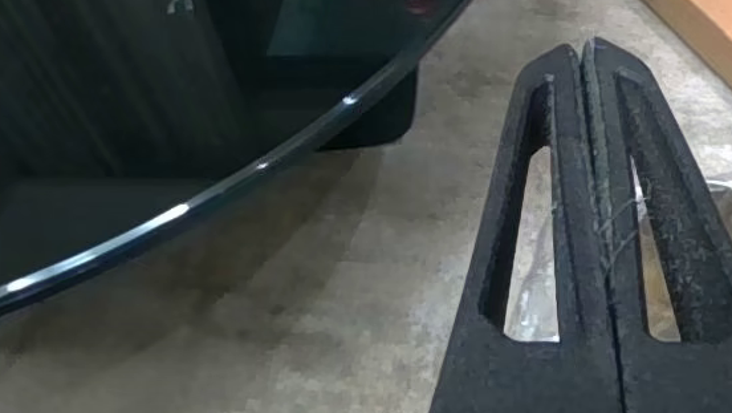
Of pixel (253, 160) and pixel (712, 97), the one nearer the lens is pixel (253, 160).
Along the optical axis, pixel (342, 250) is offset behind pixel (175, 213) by 50.1 centimeters.
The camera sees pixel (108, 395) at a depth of 90.4 centimeters.
